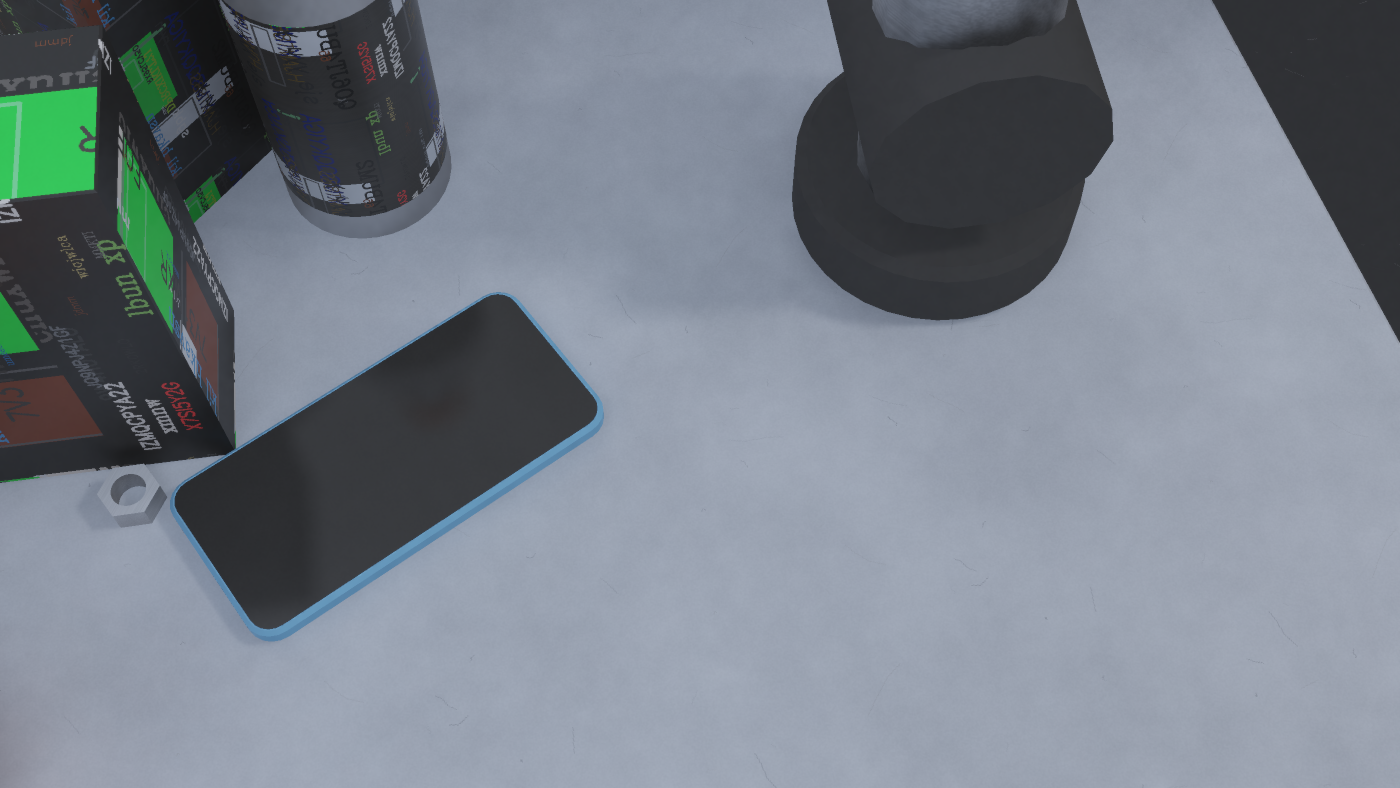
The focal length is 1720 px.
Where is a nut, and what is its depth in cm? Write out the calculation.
Position in the image: (125, 482)
Edges: (112, 468), (152, 522)
Apparent size = √((152 − 112)² + (522 − 468)²) = 67 px
Physical size ≈ 2.5 cm
Distance = focal length × physical size / apparent size = 1720 × 2.5 / 67 = 64.2 cm
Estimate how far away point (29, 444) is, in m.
0.604
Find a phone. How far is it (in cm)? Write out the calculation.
Position in the image: (384, 464)
Edges: (212, 574), (557, 347)
Apparent size = √((557 − 212)² + (574 − 347)²) = 413 px
Physical size ≈ 14.8 cm
Distance = focal length × physical size / apparent size = 1720 × 14.8 / 413 = 61.6 cm
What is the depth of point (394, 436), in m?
0.626
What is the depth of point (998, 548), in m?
0.614
